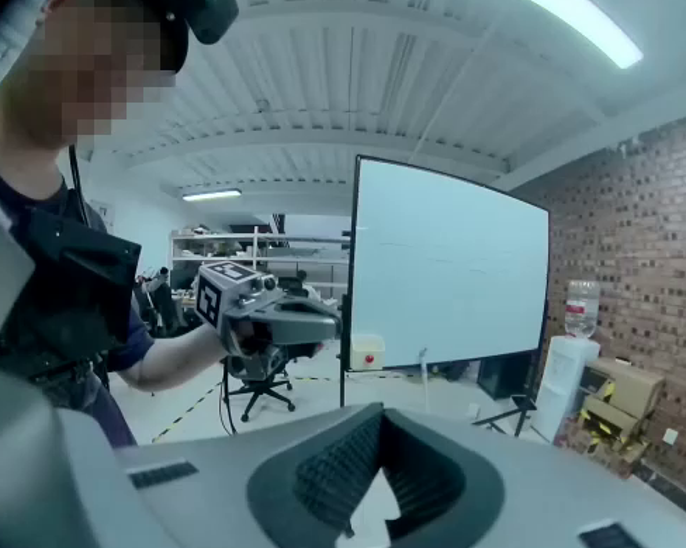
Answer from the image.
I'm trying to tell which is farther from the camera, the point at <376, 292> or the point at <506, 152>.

point at <506, 152>

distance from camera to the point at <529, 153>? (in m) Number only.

1.76

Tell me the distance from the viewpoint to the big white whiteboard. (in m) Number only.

0.87

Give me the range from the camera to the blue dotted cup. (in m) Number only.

blue dotted cup not found

